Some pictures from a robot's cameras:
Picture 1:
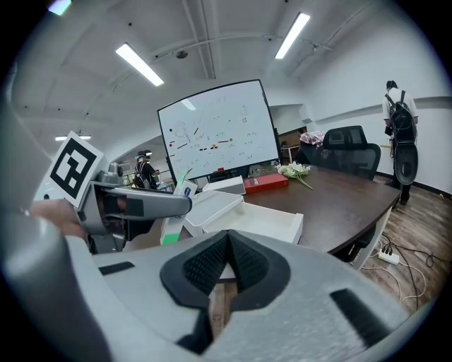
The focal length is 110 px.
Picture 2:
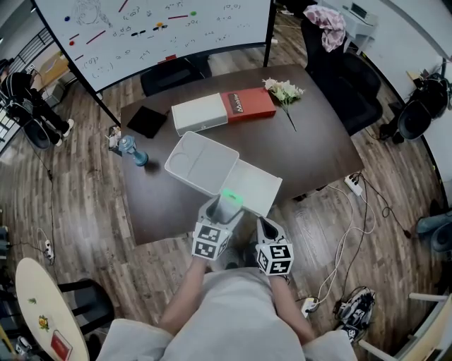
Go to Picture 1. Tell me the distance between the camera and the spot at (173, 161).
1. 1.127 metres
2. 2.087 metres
1
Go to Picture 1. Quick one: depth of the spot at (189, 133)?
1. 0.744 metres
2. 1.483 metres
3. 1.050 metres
3
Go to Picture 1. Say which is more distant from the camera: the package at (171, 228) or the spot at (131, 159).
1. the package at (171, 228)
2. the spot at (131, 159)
2
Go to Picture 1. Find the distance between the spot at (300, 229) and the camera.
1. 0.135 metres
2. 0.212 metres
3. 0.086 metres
2
